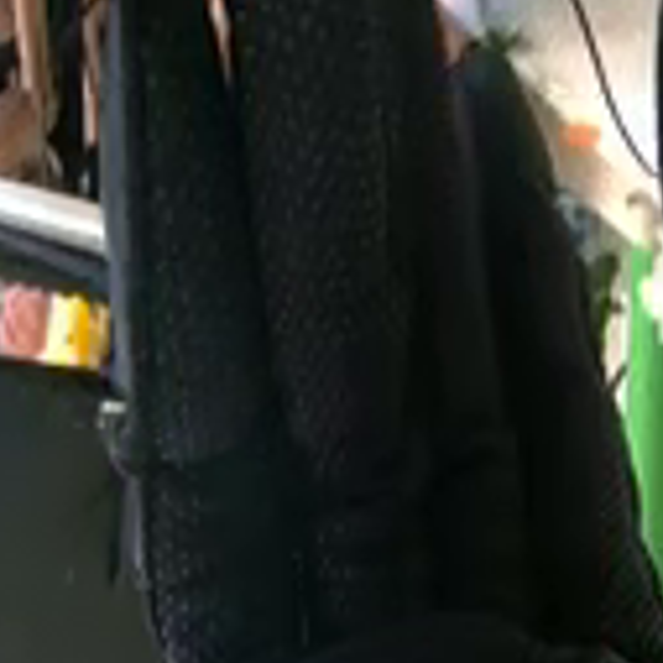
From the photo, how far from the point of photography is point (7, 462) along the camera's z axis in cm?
77.4

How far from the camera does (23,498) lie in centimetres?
78.2

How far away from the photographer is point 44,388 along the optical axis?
79.8cm

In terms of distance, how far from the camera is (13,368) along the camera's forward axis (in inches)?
30.70

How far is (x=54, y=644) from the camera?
79.9 centimetres

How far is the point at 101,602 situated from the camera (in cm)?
83.4

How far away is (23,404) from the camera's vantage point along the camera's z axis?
78.4 centimetres

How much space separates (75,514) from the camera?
81.6 cm

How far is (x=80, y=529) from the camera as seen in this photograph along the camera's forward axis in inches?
32.31
